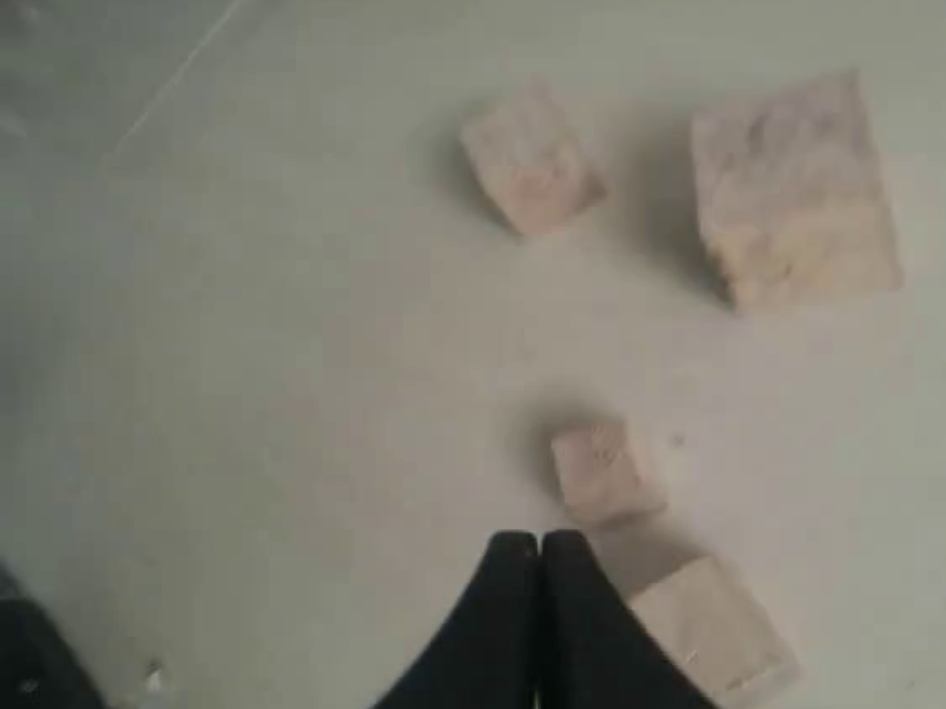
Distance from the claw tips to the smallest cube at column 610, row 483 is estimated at 261 mm.
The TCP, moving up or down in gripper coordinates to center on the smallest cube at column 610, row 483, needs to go 111 mm down.
